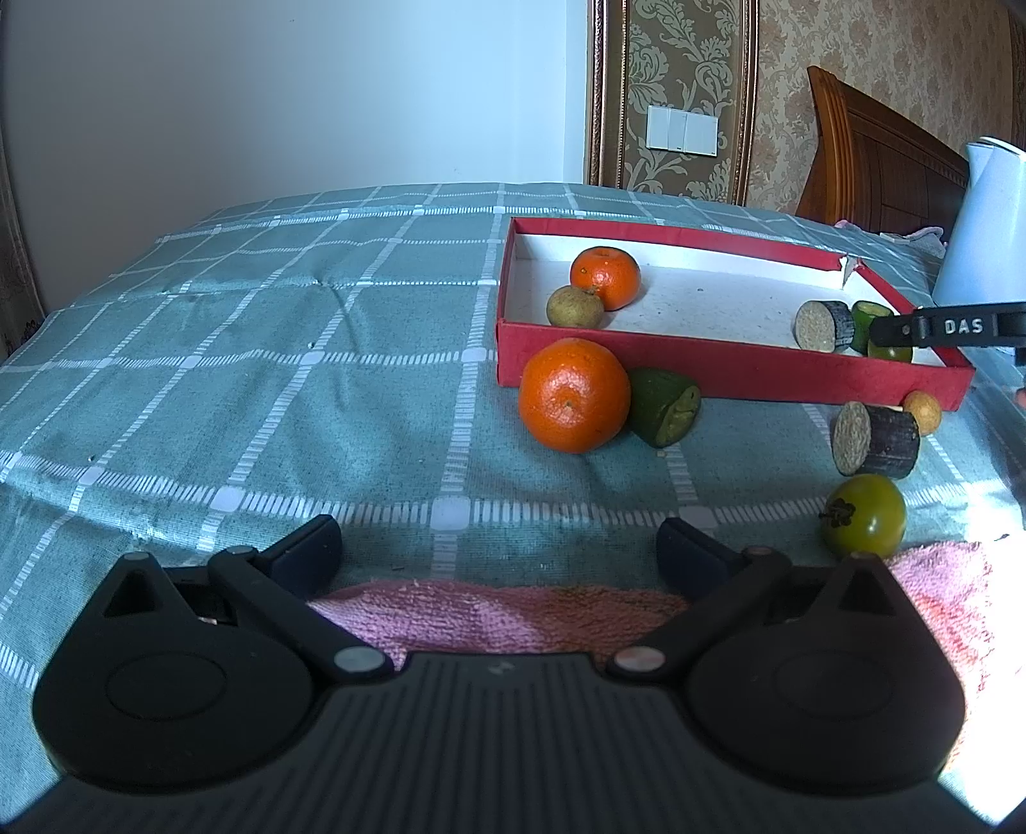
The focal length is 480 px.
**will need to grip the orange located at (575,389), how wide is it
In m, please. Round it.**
0.04 meters

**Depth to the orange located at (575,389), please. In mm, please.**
170 millimeters

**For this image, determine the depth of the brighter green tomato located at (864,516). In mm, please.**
123 millimeters

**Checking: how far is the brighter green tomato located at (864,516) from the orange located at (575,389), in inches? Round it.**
5 inches

